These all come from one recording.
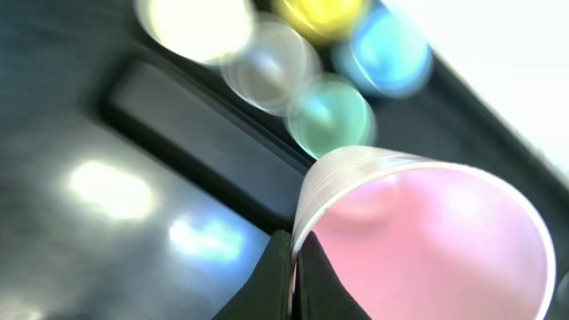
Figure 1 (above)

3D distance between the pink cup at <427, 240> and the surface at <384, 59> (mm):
202
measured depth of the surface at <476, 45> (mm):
292
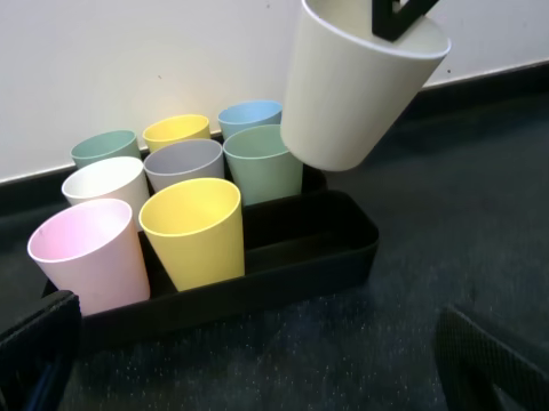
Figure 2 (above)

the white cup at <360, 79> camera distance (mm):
192
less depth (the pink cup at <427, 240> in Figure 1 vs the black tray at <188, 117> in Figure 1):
pink cup
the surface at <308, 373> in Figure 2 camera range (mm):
242
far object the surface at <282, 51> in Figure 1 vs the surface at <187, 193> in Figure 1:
surface at <187, 193> in Figure 1
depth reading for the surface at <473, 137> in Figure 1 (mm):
391
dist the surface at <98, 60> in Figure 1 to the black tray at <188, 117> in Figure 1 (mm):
109
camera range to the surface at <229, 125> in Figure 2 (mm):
400
